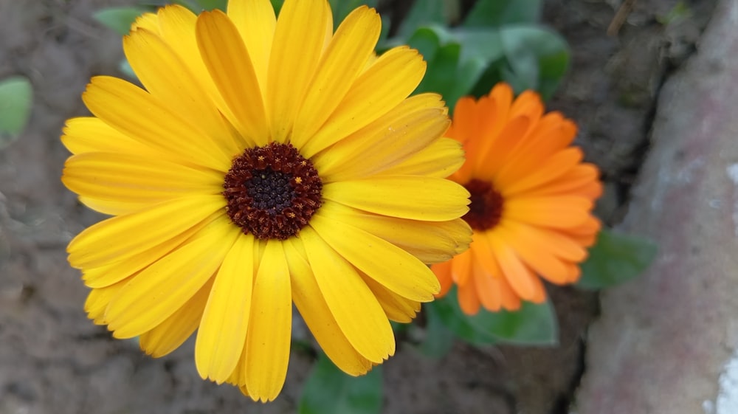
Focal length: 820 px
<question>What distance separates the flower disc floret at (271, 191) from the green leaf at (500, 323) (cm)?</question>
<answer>6.8 cm</answer>
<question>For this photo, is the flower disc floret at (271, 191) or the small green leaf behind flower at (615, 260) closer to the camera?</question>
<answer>the flower disc floret</answer>
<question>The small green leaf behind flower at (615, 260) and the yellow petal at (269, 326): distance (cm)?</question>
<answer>9.1 cm</answer>
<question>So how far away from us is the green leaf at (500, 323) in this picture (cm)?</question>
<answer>18.7 cm</answer>
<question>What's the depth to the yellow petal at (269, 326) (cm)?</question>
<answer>13.7 cm</answer>
